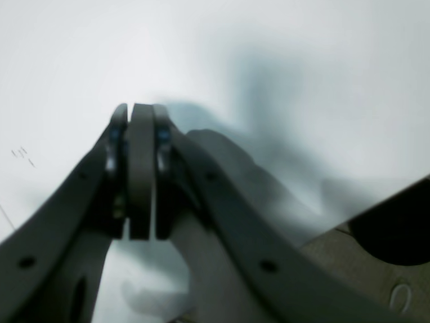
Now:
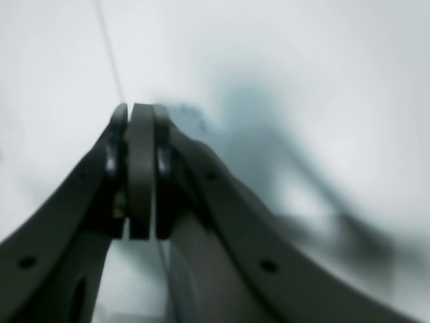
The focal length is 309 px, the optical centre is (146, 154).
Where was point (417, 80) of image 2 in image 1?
[149, 67]
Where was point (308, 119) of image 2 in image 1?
[97, 125]
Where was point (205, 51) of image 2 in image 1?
[13, 104]
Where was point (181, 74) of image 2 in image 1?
[5, 128]
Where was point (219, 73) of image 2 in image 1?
[28, 117]
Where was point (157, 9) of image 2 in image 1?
out of view
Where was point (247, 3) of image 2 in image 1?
[25, 60]
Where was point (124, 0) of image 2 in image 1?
out of view
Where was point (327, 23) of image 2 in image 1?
[78, 52]
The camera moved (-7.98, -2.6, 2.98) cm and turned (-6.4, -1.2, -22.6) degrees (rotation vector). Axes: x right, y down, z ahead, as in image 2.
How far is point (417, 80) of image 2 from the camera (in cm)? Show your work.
Same point in image 1: (149, 67)
Lens distortion: small
Corrected for the turn = (149, 67) rotated by (6.4, 1.2, 22.6) degrees = (197, 39)
Disparity in x = 197 - 417 = -220 px
Pixels from centre = 197 - 146 = 51 px
Depth = (focal length * move right - pixels from centre * move ahead) / disparity = (309 * (-7.98) - 51 * 2.98) / (-220) = (-2465.82 - 151.98) / (-220) = -2617.8 / (-220) = 11.9 cm
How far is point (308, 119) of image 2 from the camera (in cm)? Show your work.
Same point in image 1: (97, 125)
Lens distortion: small
Corrected for the turn = (97, 125) rotated by (6.4, 1.2, 22.6) degrees = (124, 75)
Disparity in x = 124 - 308 = -184 px
Pixels from centre = 124 - 146 = -22 px
Depth = (focal length * move right - pixels from centre * move ahead) / disparity = (309 * (-7.98) - (-22) * 2.98) / (-184) = (-2465.82 - (-65.56)) / (-184) = -2400.26 / (-184) = 13.0 cm
